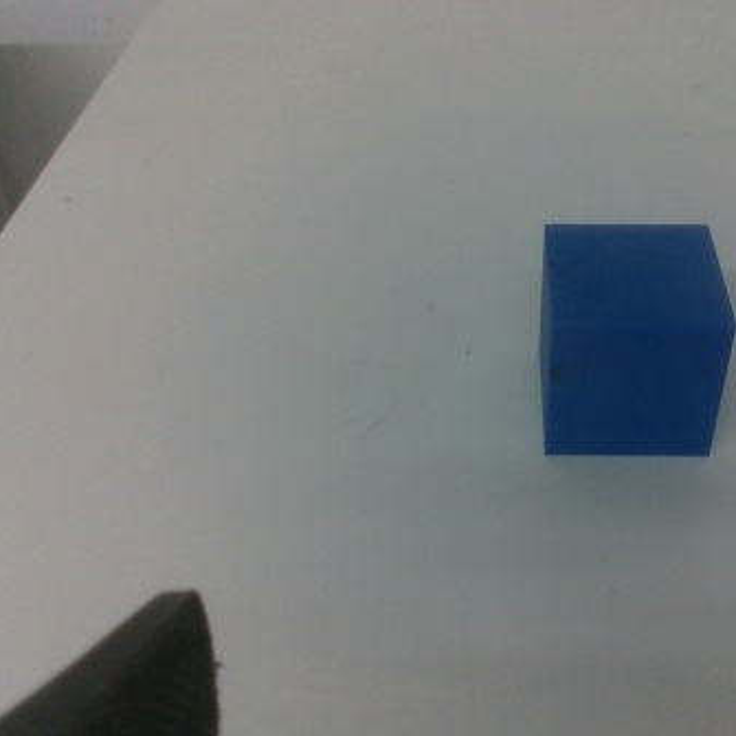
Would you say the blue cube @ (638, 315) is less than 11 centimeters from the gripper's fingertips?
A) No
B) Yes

A)

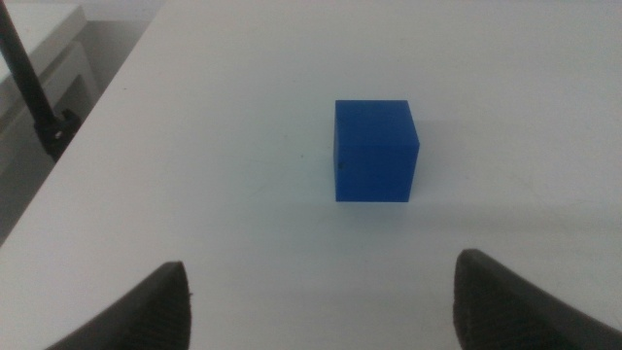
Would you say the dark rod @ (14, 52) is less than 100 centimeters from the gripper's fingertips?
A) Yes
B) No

A)

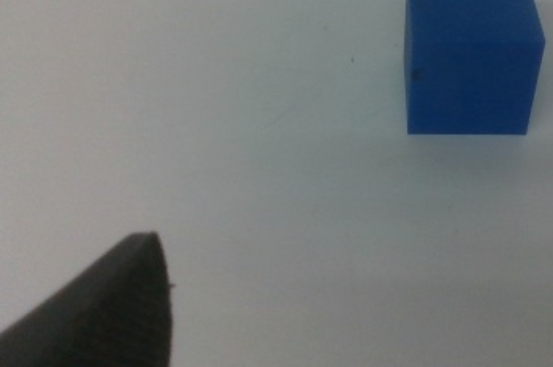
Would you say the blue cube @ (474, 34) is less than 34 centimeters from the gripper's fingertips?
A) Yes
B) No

A)

